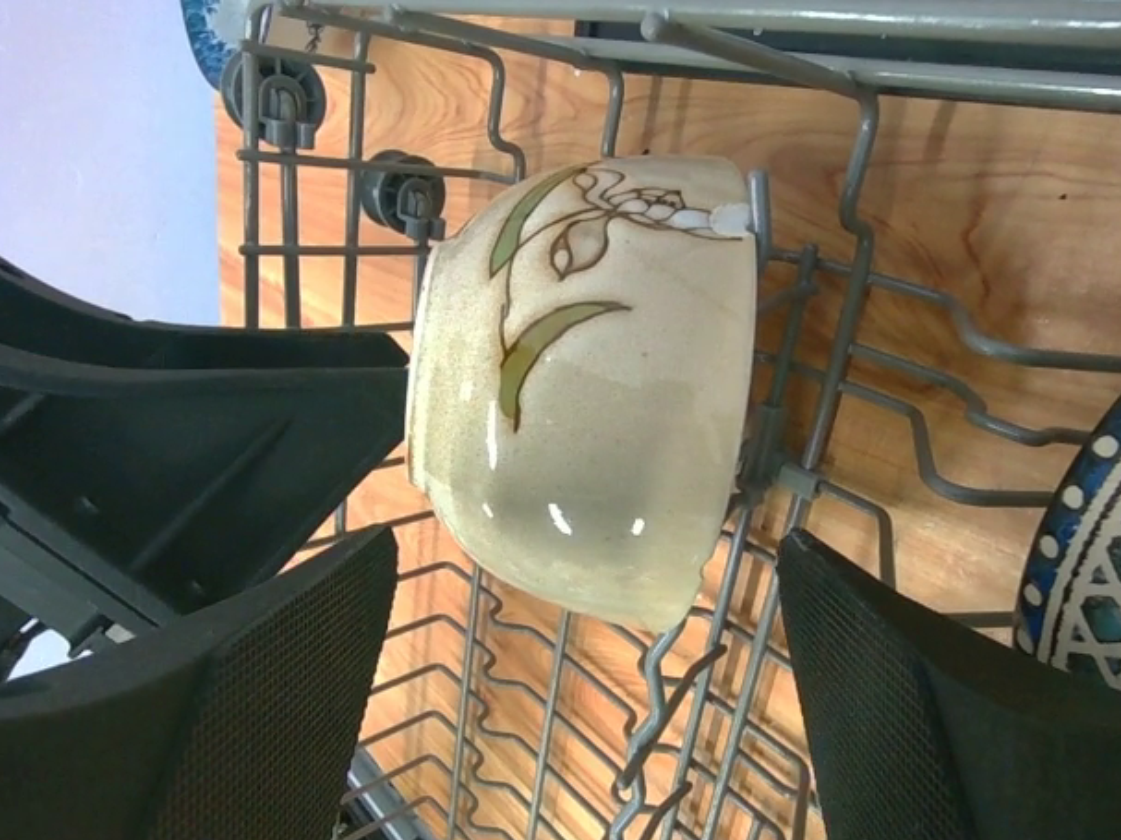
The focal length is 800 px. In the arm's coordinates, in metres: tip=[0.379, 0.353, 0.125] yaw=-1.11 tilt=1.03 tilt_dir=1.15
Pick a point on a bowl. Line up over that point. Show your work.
Bowl: pixel (582, 327)
Where the gripper would land: (609, 536)
Offset right in the image ≈ -0.003 m
Offset up in the image ≈ 0.039 m
Image right, in the arm's axes = (cos(yaw), sin(yaw)) = (cos(-1.11), sin(-1.11)) = (0.445, -0.896)
Image up, in the arm's axes = (-sin(yaw), cos(yaw)) = (0.896, 0.445)
Move = offset right · image right + offset up · image up = -0.003 · (0.445, -0.896) + 0.039 · (0.896, 0.445) = (0.034, 0.020) m
Target = tip + move = (0.379, 0.353) + (0.034, 0.020) = (0.413, 0.373) m
Length of the move = √(0.034² + 0.020²) = 0.039 m
Lined up to begin with (within 0.02 m)? 0.039 ≥ 0.02, so no
